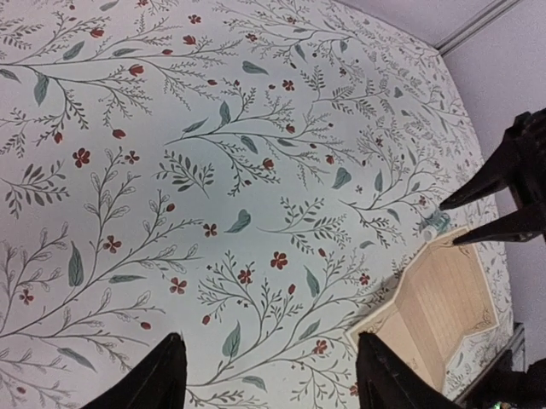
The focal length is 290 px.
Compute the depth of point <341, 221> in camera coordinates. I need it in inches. 11.9
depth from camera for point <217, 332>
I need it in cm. 22.1
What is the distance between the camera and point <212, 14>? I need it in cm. 30.8
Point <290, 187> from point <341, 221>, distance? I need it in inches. 2.7
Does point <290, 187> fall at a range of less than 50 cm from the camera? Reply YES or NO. YES
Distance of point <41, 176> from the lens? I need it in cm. 18.9
